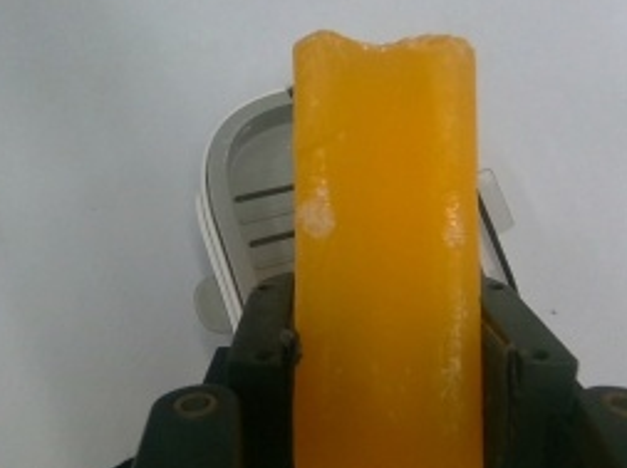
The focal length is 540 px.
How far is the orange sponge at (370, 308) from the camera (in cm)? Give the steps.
Actual size ≈ 2.9 cm
Endpoints: (294, 309), (480, 307)
Size in the image = √((480 - 294)² + (309 - 307)²) = 186 px
Distance = focal length · actual size / size in the image = 540 · 2.9 / 186 = 8.4 cm
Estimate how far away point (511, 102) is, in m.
0.23
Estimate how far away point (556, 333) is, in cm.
21.8
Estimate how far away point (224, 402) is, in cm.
7.4
